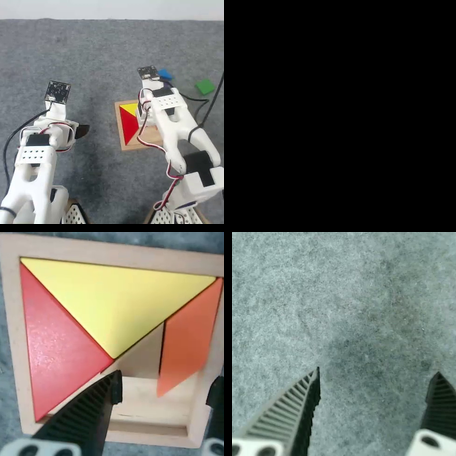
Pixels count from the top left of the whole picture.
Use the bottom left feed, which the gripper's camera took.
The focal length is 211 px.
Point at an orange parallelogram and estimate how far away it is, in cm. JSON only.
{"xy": [187, 335], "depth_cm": 12.1}
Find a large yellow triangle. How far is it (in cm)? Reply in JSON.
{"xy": [115, 302], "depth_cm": 11.6}
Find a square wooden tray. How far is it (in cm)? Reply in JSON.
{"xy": [125, 253], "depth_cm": 10.8}
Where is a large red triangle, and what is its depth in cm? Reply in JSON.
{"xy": [55, 348], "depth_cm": 12.7}
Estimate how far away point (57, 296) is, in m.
0.116
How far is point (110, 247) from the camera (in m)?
0.107
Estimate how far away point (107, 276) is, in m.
0.112
